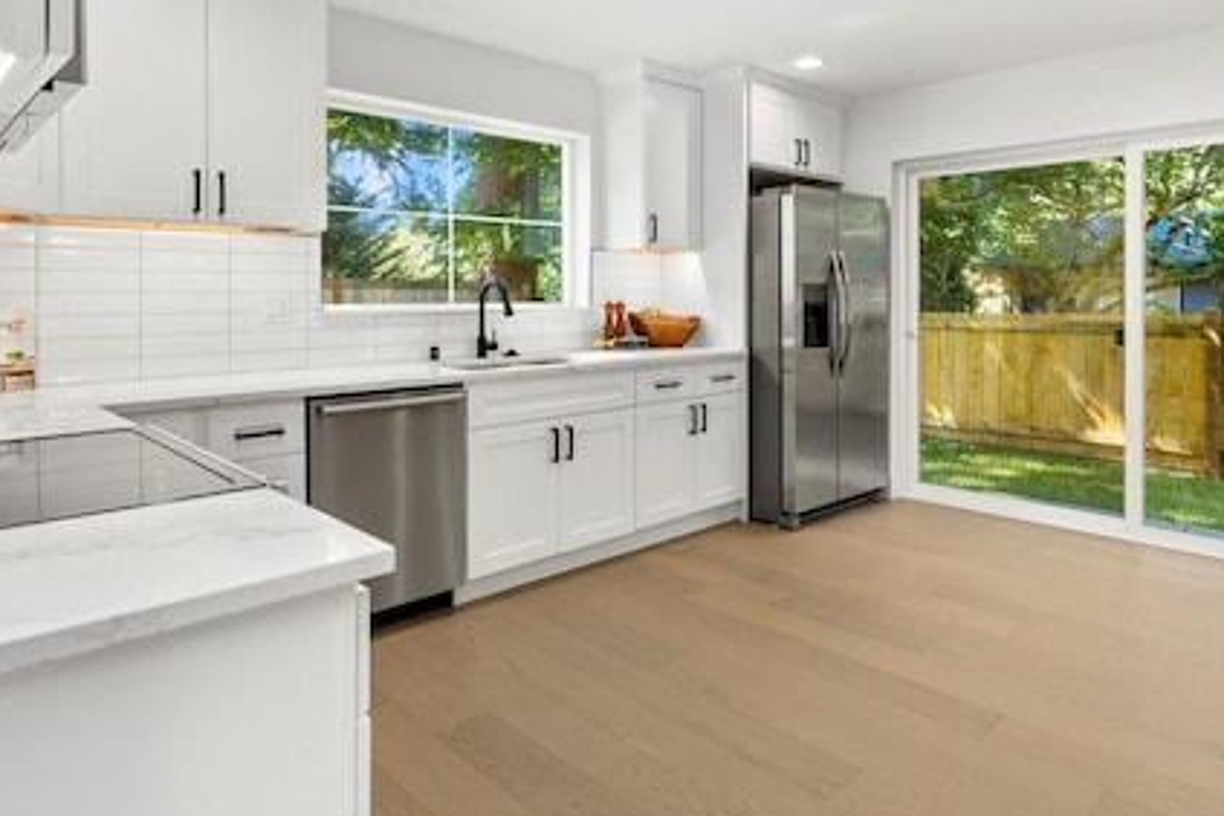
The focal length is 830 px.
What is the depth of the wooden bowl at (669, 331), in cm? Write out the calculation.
Edge pixels: (629, 316), (701, 325)
Real span ≈ 38.4 cm
Span in pixels = sqrt((701 - 629)^2 + (325 - 316)^2) = 73 px
Depth = focal length * real span / span in pixels = 830 * 38.4 / 73 = 436.6 cm
